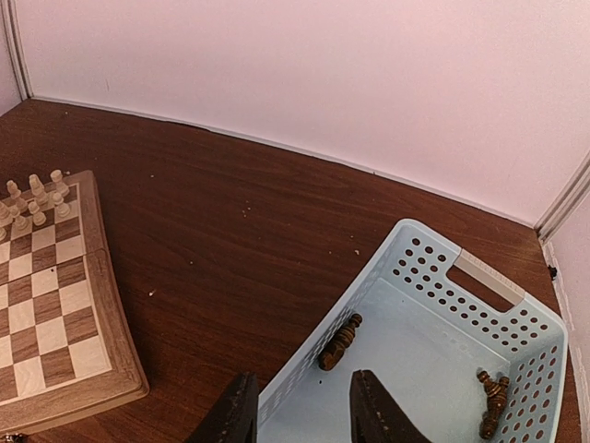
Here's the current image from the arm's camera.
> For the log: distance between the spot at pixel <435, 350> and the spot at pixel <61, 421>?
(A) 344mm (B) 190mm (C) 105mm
A
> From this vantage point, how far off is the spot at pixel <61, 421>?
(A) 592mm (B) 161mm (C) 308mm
B
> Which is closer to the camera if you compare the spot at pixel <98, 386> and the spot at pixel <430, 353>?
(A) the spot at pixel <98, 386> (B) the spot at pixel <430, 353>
A
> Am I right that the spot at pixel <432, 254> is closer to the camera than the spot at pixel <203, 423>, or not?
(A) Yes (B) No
B
